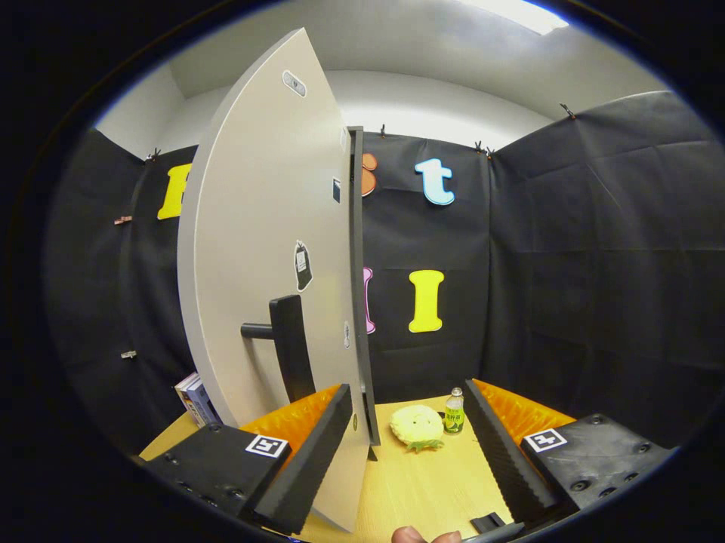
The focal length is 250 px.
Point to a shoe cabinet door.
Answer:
(255,249)

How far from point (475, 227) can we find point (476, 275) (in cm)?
28.0

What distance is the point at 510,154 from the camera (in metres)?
0.943

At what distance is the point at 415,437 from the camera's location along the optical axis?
56.0cm

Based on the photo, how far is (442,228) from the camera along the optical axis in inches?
43.28

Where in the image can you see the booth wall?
[618, 249]

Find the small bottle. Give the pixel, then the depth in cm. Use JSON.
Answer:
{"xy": [454, 412], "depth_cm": 60.6}

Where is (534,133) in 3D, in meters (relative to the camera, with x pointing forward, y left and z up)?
(0.741, -0.723, 0.737)

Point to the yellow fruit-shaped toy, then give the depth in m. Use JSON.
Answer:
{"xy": [416, 427], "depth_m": 0.600}

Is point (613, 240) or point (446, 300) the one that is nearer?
point (613, 240)

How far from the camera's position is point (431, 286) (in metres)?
1.094

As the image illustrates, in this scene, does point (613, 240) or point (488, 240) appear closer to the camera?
point (613, 240)

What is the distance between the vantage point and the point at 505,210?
103.7 cm

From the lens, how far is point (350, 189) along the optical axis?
46.0 centimetres

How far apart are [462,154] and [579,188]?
2.338 ft

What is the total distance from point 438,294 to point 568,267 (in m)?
0.596

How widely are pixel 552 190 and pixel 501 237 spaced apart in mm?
407

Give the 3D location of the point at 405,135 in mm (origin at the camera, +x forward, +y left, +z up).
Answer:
(1103, -188, 823)

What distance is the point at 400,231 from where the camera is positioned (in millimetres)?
1071

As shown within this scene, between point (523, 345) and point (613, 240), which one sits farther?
point (523, 345)

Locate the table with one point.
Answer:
[414,483]

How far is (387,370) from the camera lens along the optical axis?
1.069 meters
